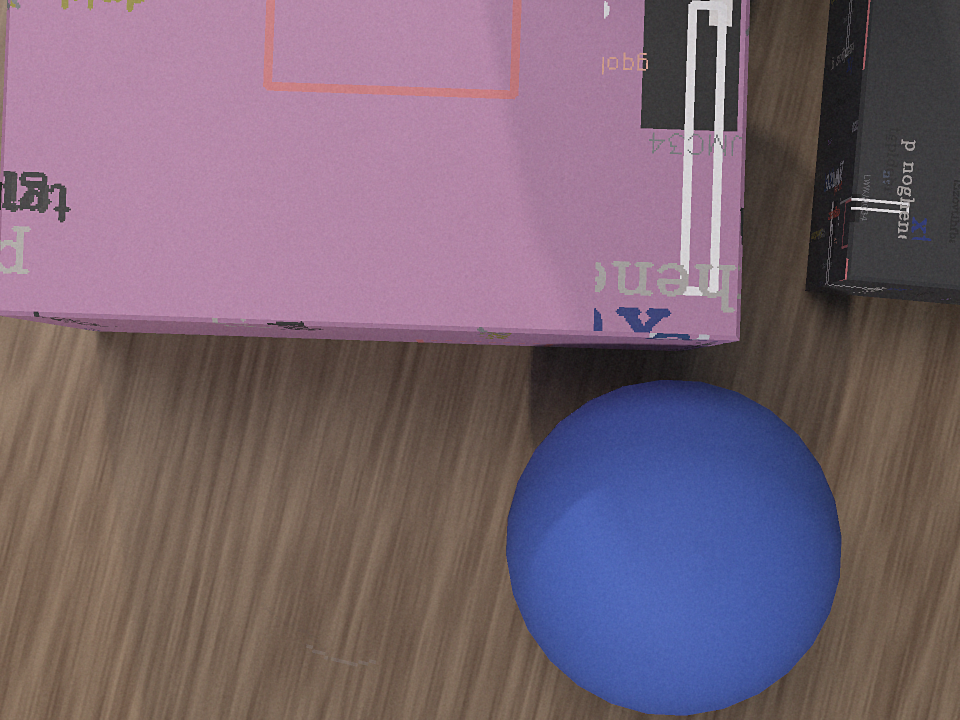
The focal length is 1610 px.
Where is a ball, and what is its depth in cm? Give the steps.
Position in the image: (673, 547)
Edge pixels: (510, 576), (837, 518)
Size in the image = sqrt((837 - 510)**2 + (576 - 518)**2) = 332 px
True size ~ 6.4 cm
Distance from the camera = focal length * true size / size in the image = 1610 * 6.4 / 332 = 31.0 cm
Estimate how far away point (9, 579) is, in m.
0.35
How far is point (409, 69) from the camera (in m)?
0.28
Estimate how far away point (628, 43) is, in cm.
28.1
